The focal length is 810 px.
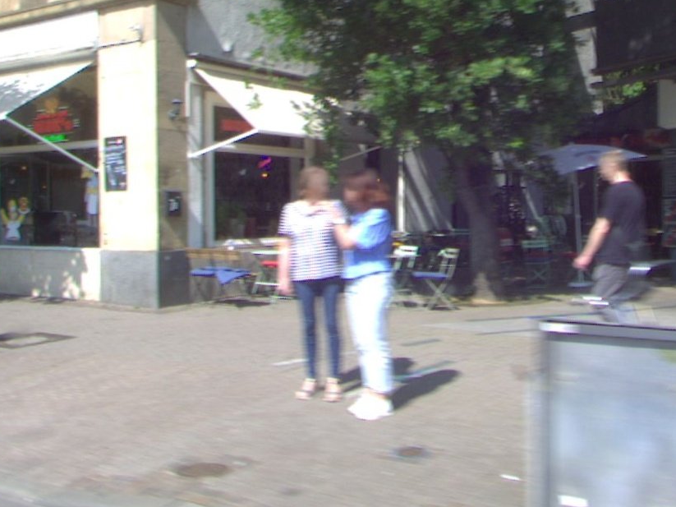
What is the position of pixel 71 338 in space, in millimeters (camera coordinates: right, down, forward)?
(-2841, 876, 9132)

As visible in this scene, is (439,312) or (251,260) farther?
(251,260)

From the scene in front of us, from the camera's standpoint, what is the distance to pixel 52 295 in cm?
1308

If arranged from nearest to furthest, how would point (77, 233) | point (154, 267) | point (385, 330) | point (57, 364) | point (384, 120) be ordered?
point (385, 330), point (57, 364), point (384, 120), point (154, 267), point (77, 233)

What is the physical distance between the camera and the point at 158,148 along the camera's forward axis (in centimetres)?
1145

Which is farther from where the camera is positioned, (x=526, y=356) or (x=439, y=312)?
(x=439, y=312)

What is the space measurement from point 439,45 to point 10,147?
7721 mm

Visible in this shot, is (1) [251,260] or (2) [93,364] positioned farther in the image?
(1) [251,260]

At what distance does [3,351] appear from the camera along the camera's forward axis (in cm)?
858

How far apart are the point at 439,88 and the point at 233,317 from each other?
3.76 m

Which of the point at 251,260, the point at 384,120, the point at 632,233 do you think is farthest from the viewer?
the point at 251,260

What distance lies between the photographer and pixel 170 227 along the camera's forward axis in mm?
11654

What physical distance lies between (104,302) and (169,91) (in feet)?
9.98

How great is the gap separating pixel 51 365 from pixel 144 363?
91cm

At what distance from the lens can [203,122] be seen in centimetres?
1207

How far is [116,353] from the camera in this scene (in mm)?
8217

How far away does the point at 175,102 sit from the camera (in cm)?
1156

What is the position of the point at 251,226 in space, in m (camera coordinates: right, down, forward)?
(-1.43, -0.45, 13.88)

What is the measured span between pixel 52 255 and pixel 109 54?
3.23 meters

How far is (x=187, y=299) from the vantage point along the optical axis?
11881 millimetres

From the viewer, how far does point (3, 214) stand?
14046 millimetres

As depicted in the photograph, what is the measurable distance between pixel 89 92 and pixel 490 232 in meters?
8.36

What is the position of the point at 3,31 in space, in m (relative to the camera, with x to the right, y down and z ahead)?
(-5.35, -3.46, 13.51)
